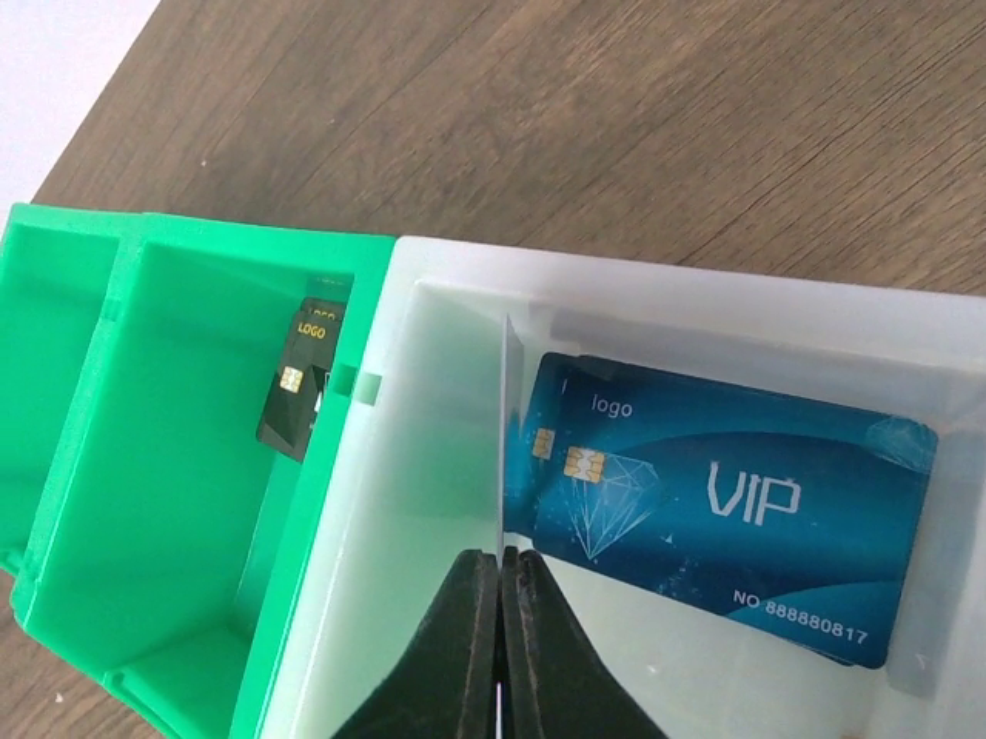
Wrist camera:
Could you tell me how far to the left or right the black card near <301, 377> is from the fingers? A rough figure will do.
Answer: Left 3 inches
In image terms, is the blue VIP credit card near <724, 508> left of the end effector?
Answer: No
Along the approach direction, how far is the blue VIP credit card near <724, 508> past the fingertips? A rough figure will do.
Answer: Approx. 2 inches
